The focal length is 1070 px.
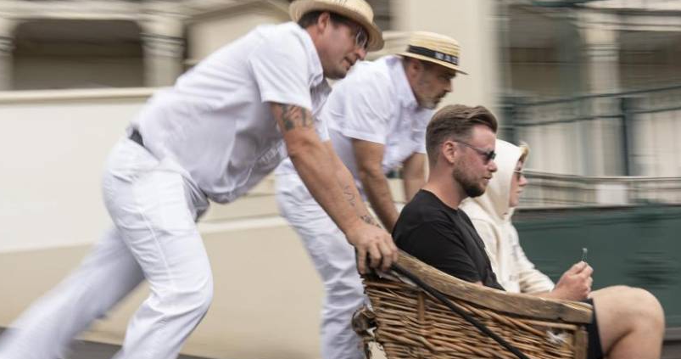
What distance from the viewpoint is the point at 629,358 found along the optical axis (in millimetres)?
3421

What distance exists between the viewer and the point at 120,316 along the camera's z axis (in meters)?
7.99

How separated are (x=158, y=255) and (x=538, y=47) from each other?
15.0ft

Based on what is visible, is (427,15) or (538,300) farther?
(427,15)

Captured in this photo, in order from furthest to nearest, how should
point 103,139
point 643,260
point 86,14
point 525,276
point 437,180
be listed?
point 86,14, point 103,139, point 643,260, point 525,276, point 437,180

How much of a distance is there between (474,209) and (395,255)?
123 centimetres

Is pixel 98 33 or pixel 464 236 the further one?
pixel 98 33

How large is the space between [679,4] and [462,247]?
14.7ft

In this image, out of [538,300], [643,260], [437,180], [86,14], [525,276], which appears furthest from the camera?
[86,14]

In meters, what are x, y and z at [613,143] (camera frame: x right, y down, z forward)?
(1.91, -0.25, 7.35)

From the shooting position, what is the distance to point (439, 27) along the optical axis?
7.51 m

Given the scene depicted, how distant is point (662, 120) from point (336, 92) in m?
3.34

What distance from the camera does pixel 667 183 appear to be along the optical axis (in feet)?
23.4

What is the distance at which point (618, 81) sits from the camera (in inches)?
292

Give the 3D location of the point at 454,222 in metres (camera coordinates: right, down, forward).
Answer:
(0.40, 0.15, 3.74)

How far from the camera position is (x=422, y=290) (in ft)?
11.2

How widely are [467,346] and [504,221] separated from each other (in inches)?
51.8

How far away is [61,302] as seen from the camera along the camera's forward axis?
3.93 meters

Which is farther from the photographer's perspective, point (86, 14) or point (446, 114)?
point (86, 14)

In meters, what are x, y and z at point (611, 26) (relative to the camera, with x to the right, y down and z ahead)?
(1.93, -1.09, 7.51)

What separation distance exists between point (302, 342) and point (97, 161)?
2.55 meters

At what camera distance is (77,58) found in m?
23.9

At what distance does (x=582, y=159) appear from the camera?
7388 millimetres
